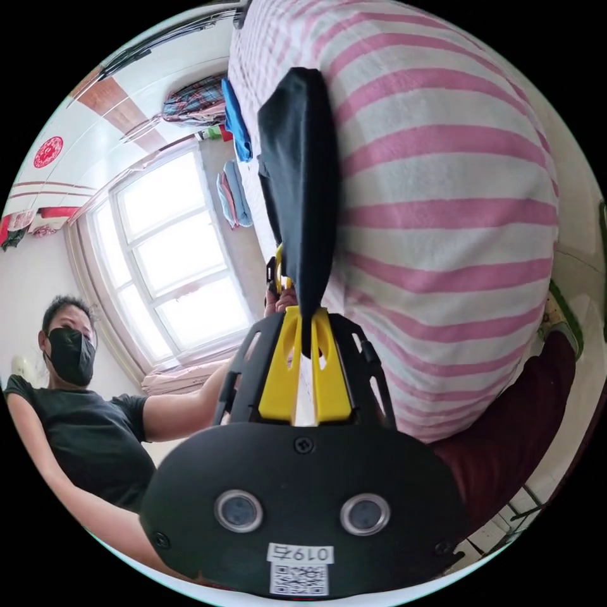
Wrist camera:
What's the depth of the spot at (461, 289) in this frame in meters? Format: JSON Answer: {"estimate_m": 0.07}
Given the spot at (181, 197) and the spot at (177, 359), return the one farther from the camera. Format: JSON Answer: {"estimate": "spot at (177, 359)"}
Which object lies further away from the lens, the spot at (461, 309) or the spot at (256, 308)? Format: JSON Answer: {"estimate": "spot at (256, 308)"}
